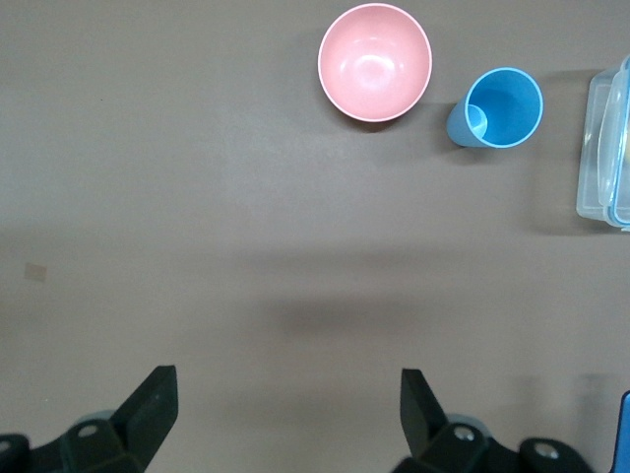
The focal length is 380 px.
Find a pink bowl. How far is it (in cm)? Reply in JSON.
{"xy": [375, 61], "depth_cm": 48.5}
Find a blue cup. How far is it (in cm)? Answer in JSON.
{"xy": [499, 112], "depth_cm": 47.2}
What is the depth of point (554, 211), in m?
0.521
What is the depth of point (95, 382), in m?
0.559
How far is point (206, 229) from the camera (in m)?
0.529
